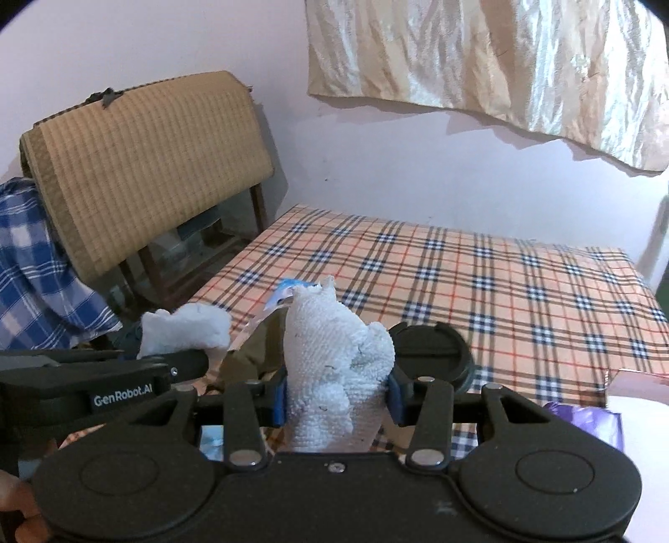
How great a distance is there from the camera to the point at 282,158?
113.5 centimetres

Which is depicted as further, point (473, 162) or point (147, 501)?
point (473, 162)

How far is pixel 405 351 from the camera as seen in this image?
22.8cm

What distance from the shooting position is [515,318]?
1.306ft

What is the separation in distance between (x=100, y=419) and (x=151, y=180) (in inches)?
31.13

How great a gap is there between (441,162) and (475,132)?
0.156 meters

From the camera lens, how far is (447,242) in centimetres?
56.8

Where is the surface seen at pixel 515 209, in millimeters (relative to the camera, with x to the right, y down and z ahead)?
(584, -276, 880)

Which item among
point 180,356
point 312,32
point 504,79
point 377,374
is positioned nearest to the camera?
point 377,374

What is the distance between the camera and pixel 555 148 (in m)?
0.701

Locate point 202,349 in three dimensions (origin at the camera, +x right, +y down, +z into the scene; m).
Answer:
(-0.085, 0.035, 0.182)

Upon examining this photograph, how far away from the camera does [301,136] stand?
105.0 centimetres

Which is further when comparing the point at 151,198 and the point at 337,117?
the point at 337,117

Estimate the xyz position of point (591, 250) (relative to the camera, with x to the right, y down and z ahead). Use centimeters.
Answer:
(56.9, -9.7, 52.2)

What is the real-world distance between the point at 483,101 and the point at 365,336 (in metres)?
0.916

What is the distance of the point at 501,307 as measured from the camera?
1.376ft

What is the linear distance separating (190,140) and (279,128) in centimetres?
42.4

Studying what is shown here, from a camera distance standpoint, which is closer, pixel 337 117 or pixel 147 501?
pixel 147 501

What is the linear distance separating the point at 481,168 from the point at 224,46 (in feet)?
3.521

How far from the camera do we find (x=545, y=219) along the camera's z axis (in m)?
0.844

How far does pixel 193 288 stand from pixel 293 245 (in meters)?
0.813

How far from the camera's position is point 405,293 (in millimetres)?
466

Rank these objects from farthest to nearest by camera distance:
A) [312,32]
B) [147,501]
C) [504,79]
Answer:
[312,32] → [504,79] → [147,501]
